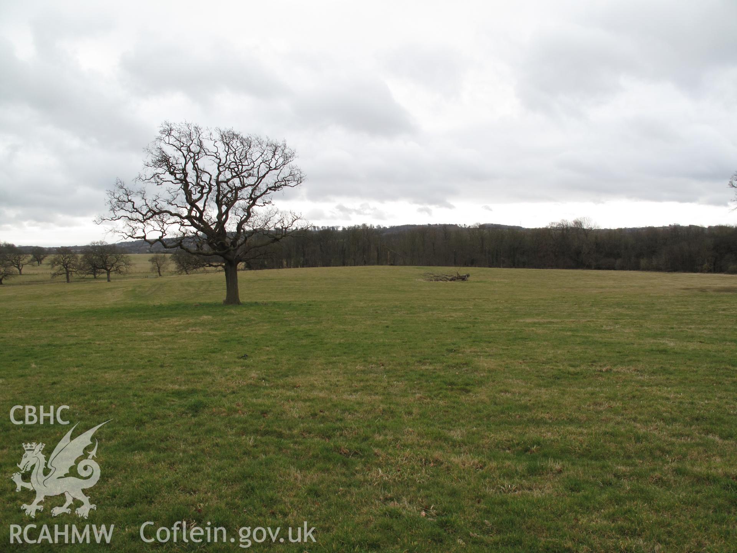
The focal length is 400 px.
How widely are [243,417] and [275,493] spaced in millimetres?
3028

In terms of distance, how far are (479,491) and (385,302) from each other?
86.0ft

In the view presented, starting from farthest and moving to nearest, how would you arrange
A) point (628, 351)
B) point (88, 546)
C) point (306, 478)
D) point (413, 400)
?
point (628, 351), point (413, 400), point (306, 478), point (88, 546)

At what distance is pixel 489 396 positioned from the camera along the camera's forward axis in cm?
959

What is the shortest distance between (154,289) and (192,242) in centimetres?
2771

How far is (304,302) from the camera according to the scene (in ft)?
106

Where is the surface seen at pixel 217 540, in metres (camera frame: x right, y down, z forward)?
(-1.76, 3.07, 4.68)

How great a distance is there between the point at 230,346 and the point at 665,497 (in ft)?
46.3

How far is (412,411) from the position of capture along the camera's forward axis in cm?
862

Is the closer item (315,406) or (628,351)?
(315,406)

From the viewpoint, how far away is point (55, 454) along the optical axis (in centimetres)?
659

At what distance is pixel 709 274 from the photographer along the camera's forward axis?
70.6 meters

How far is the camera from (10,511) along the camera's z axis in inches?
204

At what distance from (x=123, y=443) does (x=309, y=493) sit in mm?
3830

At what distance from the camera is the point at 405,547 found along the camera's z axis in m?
4.52

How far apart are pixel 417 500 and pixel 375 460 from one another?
118 cm

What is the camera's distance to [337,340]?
17000mm

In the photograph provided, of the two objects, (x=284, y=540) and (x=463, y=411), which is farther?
(x=463, y=411)

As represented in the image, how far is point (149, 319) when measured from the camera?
77.4 ft

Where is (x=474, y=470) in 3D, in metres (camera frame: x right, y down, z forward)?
(1.60, 2.94, 6.09)

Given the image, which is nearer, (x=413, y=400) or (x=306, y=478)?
(x=306, y=478)

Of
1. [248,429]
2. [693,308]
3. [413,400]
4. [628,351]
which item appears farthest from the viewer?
[693,308]

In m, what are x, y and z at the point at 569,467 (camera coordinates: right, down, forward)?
(3.08, 2.93, 6.17)
